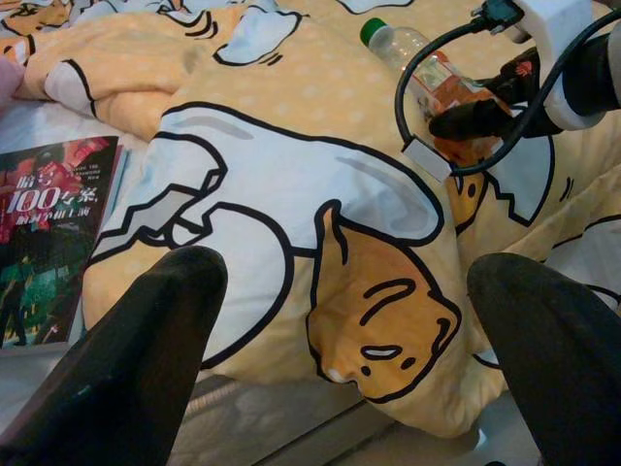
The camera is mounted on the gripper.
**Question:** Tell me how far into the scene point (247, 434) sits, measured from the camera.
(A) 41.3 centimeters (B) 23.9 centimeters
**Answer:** (A) 41.3 centimeters

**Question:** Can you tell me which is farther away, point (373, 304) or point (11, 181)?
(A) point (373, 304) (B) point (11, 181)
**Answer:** (B) point (11, 181)

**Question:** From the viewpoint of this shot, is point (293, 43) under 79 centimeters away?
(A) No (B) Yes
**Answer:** (B) Yes

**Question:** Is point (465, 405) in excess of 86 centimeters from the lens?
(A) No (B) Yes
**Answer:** (A) No

